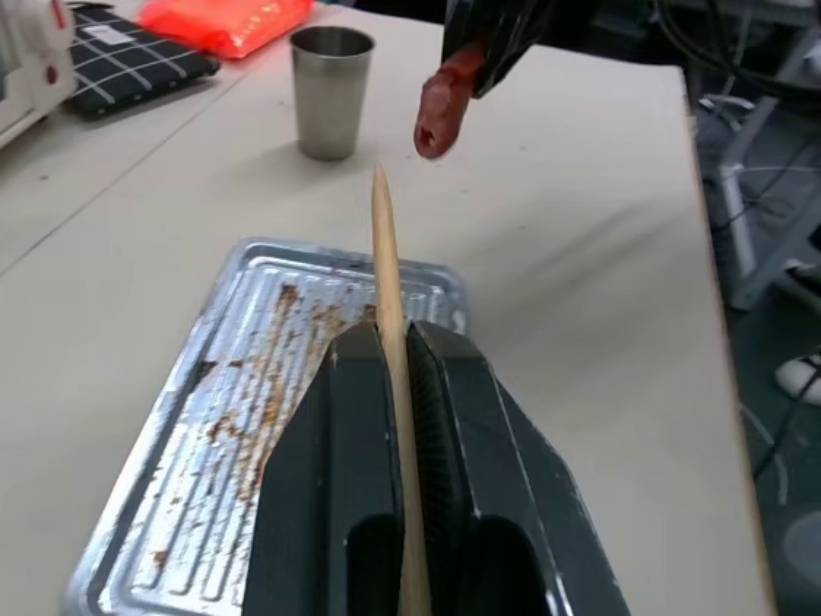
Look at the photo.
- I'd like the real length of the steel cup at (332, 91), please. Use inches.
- 3.9 in
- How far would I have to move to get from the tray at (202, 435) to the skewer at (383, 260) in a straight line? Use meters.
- 0.164 m
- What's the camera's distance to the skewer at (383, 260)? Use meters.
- 0.116 m
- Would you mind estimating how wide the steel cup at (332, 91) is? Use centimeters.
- 5.2 cm
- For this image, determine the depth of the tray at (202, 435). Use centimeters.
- 24.9 cm
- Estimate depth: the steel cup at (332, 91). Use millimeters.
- 413 mm
